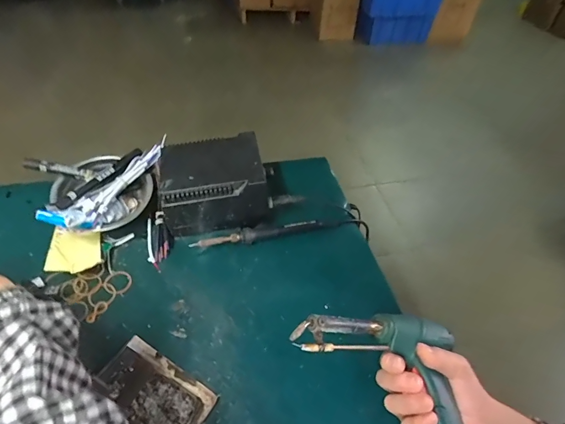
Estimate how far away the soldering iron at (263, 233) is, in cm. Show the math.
Edge pixels: (193, 243), (333, 227)
Physical span across the line of sight: about 20.4 cm
Apparent span = sqrt((333 - 193)^2 + (243 - 227)^2) = 141 px
Focal length: about 360 px
Depth = focal length * physical span / apparent span = 360 * 20.4 / 141 = 52.1 cm
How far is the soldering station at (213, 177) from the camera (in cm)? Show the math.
Edge pixels: (158, 194), (266, 175)
Physical span across the line of sight: about 15.9 cm
Apparent span = sqrt((266 - 158)^2 + (194 - 175)^2) = 110 px
Depth = focal length * physical span / apparent span = 360 * 15.9 / 110 = 52.0 cm
